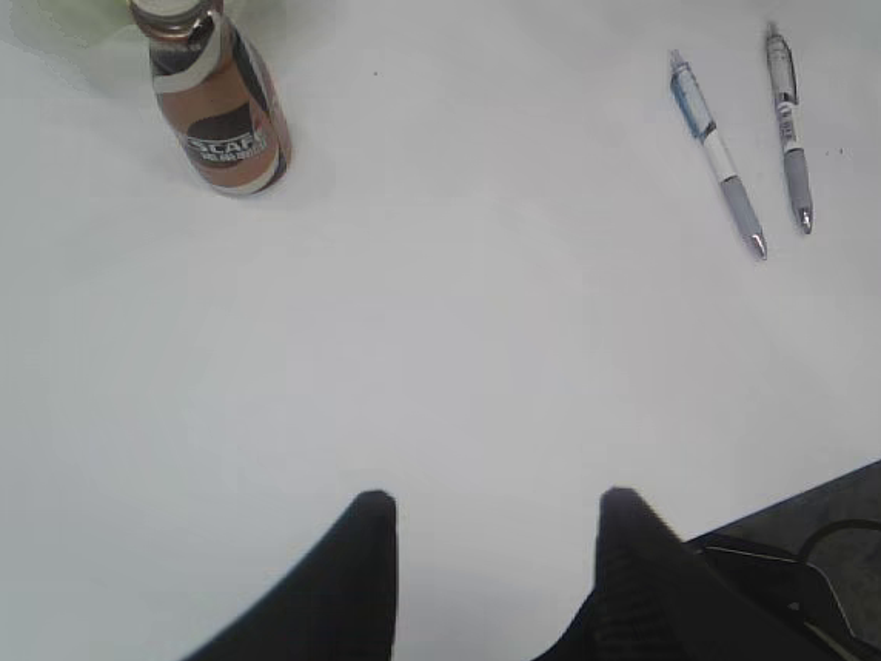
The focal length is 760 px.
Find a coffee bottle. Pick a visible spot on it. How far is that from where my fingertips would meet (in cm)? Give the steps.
Where the fingertips would meet: at (498, 544), depth ≈ 12.0 cm
Coffee bottle: at (211, 80), depth ≈ 34.7 cm
Forward = object depth - fingertip depth = 34.7 - 12.0 = 22.7 cm
Right of the fingertips ≈ -12.6 cm
Down from the fingertips ≈ -15.2 cm
Straight-line distance = sqrt(forward^2 + right^2 + down^2) = sqrt(22.7^2 + (-12.6)^2 + (-15.2)^2) = 30.1 cm
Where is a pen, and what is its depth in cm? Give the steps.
Position in the image: (687, 91)
Opposite edges: (670, 54), (761, 258)
Size in pixels = sqrt((761 - 670)^2 + (258 - 54)^2) = 223 px
Actual size ≈ 14.6 cm
Distance = focal length * actual size / size in pixels = 760 * 14.6 / 223 = 49.8 cm
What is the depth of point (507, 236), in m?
0.45
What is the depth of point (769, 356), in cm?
44.7
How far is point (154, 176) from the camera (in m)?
0.44
